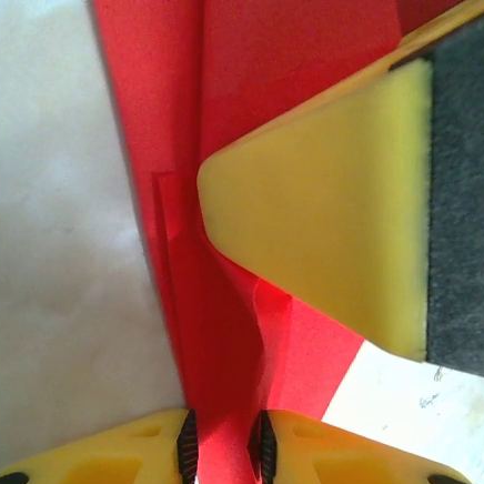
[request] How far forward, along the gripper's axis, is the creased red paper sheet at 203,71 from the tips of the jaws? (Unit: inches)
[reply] 0.3 in.
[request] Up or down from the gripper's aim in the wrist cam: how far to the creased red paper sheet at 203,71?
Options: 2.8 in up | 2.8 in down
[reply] 2.8 in up
